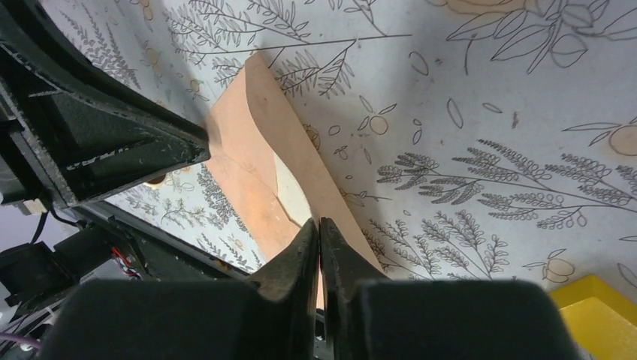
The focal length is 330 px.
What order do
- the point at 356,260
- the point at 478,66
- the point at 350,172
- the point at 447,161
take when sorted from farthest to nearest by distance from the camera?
the point at 350,172 > the point at 447,161 > the point at 478,66 > the point at 356,260

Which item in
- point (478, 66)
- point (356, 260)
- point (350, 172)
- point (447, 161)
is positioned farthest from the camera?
point (350, 172)

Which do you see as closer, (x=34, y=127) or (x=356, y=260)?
(x=356, y=260)

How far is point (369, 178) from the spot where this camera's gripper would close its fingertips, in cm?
4.0

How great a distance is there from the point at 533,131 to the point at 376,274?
0.274ft

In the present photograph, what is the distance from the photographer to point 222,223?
28.9 cm

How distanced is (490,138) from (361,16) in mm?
72

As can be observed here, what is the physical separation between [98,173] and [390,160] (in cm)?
17.1

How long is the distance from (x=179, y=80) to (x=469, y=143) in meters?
0.189

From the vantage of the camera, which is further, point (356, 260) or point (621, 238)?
point (621, 238)

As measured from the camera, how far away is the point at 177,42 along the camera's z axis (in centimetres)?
20.2

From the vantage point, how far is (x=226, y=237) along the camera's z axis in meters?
0.298

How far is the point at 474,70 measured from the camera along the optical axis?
0.119m

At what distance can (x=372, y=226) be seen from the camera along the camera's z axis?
7.38 inches

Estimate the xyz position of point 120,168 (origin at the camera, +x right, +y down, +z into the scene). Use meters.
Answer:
(-0.123, -0.009, 0.197)

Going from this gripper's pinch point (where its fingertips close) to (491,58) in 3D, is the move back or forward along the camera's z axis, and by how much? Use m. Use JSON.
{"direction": "back", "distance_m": 0.035}

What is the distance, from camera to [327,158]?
18.1 centimetres

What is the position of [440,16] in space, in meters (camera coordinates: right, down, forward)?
(0.043, -0.060, 0.116)

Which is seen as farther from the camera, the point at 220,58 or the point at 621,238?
the point at 220,58

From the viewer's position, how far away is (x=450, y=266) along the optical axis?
0.558ft

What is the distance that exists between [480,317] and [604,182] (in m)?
0.119

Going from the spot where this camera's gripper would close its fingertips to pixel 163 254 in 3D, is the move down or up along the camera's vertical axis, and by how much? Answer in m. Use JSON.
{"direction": "down", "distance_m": 0.075}

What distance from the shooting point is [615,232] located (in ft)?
0.391

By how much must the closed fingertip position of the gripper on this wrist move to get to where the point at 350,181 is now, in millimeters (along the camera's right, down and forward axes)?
(17, -20, 30)

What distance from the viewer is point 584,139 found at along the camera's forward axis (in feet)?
0.362

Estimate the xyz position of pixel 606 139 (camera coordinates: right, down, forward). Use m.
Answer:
(0.095, -0.015, 0.107)
